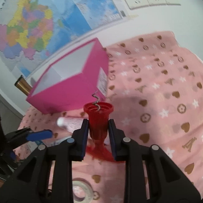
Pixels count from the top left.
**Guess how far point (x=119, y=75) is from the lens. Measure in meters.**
0.281 meters.

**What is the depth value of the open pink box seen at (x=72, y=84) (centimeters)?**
19.4 centimeters.

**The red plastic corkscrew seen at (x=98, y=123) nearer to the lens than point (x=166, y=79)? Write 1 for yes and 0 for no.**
1

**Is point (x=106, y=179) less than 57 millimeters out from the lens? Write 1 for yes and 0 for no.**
0

